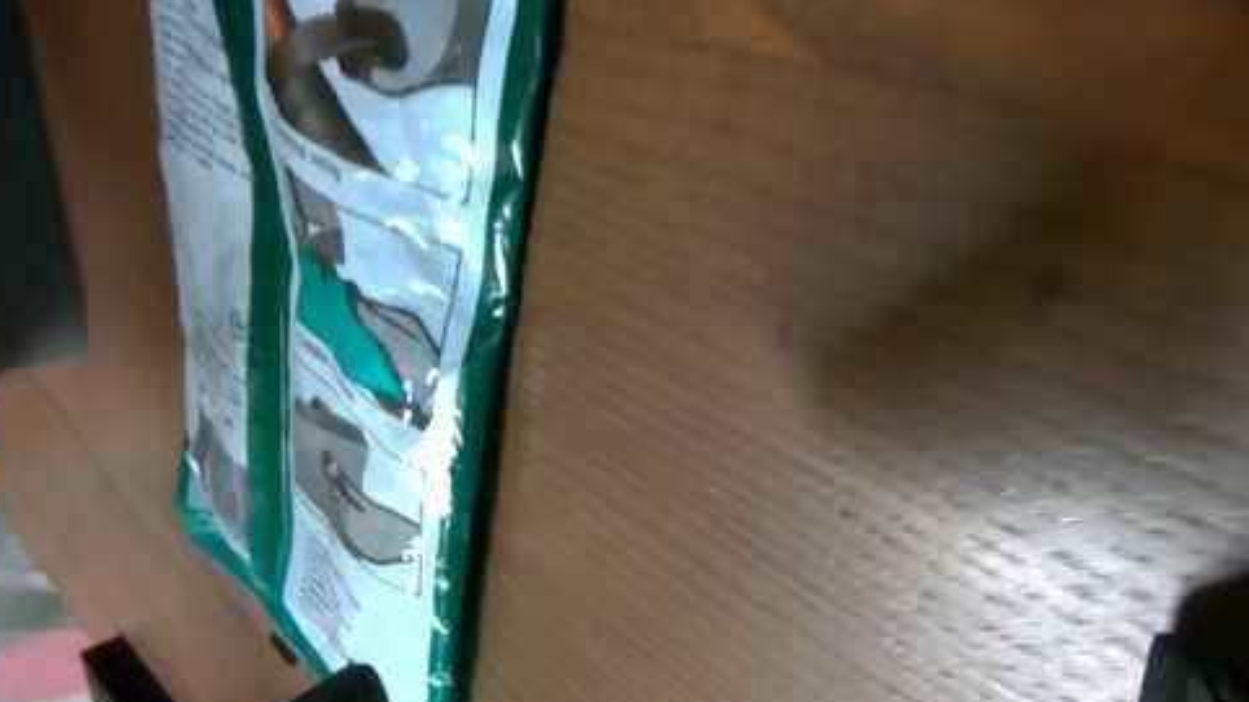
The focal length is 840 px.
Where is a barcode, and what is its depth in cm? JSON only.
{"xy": [224, 480], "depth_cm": 24.3}
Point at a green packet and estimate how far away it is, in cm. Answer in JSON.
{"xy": [345, 60], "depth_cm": 14.4}
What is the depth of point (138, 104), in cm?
24.6
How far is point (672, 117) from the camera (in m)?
0.122
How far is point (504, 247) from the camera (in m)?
0.148
